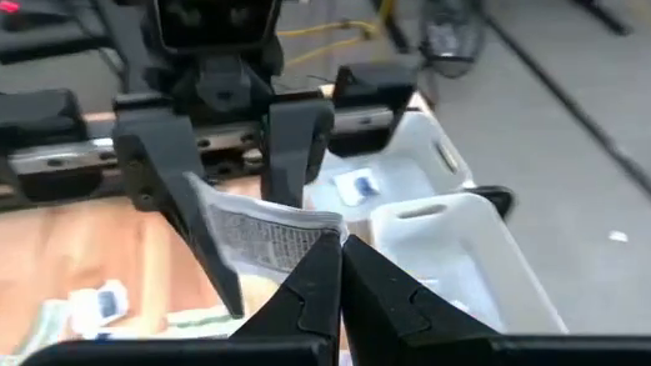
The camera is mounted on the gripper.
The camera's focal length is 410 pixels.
camera to the spot at pixel (394, 46) distance pls
Report lengths in cm. Number only.
230.7
distance camera the sachet at (263, 236)
Report lengths in cm. Number only.
12.9
camera-to-spot at pixel (61, 311) minus camera-to-spot at pixel (31, 361) in cm? Number only.
40.1
Depth to the spot at pixel (285, 116), please. Report lengths in cm. Number only.
16.8
what is distance of the spot at pixel (394, 10) to the camera
Report lengths in cm. Number only.
252.5
Of the two, the spot at pixel (477, 301) and the spot at pixel (447, 96), which one is farther back?
spot at pixel (447, 96)
